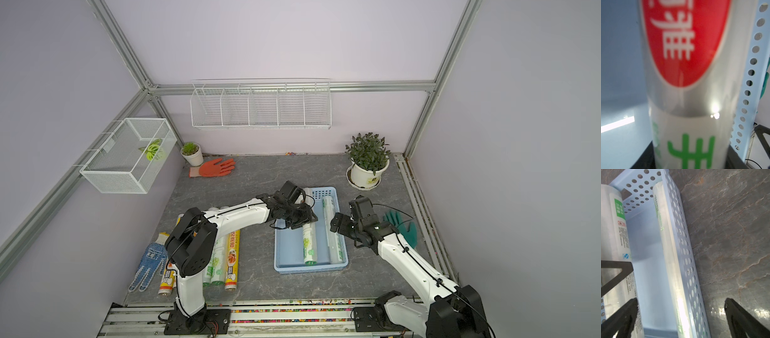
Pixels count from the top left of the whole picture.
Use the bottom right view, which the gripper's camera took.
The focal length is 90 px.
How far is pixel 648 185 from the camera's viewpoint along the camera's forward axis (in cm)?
17.6

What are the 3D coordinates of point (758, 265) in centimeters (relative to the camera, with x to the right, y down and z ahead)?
(11.5, 1.7, 15.7)

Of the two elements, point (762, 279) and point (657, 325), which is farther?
point (657, 325)

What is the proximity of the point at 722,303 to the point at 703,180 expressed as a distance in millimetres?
221

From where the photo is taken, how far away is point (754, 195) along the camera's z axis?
159mm

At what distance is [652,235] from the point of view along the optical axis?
22.9 cm

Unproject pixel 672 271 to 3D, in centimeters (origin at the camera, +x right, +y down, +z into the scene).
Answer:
(-2.3, 2.9, 16.1)

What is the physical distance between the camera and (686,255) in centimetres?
15.0

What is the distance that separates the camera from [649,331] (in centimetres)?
23.0

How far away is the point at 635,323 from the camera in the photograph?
0.15m

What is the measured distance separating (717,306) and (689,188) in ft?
0.73

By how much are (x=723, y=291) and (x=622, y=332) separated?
0.15 metres

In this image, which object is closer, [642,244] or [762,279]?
[762,279]

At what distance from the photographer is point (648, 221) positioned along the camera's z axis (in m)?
0.23

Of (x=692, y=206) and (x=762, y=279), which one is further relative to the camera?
(x=692, y=206)

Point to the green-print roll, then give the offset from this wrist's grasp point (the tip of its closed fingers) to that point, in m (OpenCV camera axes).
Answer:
[608,235], offset (-0.118, -0.077, 0.048)

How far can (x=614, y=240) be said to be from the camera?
146 mm

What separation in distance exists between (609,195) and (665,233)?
0.11 meters
